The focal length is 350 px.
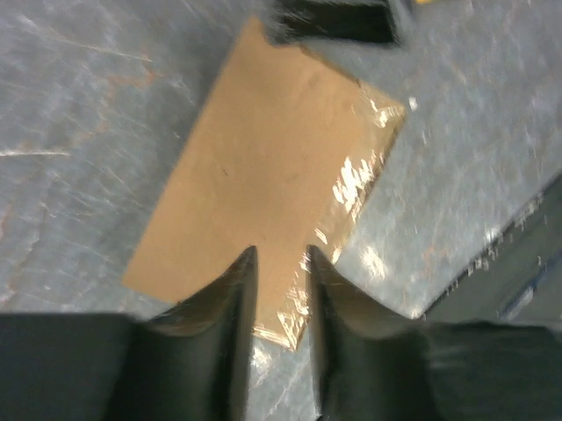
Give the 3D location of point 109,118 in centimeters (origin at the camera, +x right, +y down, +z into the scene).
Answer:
(-12.7, -6.6, 24.5)

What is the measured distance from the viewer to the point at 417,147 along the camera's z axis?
0.301 m

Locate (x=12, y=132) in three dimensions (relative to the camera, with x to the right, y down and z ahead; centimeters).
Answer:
(-18.7, -5.4, 23.2)

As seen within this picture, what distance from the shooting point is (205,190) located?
0.231 meters

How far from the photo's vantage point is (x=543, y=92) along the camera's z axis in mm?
328

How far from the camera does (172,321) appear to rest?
7.3 centimetres

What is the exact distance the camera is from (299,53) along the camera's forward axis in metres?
0.240

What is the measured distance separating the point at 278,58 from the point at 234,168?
3.25 inches

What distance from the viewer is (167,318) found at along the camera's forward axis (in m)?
0.076

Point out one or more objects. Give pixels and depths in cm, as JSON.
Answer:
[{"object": "box", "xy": [263, 158], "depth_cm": 23.8}]

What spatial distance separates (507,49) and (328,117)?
8.12 inches

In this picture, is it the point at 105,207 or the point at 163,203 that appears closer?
the point at 163,203

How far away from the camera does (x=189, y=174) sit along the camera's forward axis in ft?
0.749

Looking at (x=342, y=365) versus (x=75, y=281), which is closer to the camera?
(x=342, y=365)

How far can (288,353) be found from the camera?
0.932ft

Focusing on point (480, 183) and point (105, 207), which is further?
point (480, 183)

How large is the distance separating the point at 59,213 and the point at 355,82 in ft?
0.759

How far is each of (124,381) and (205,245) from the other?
202 millimetres
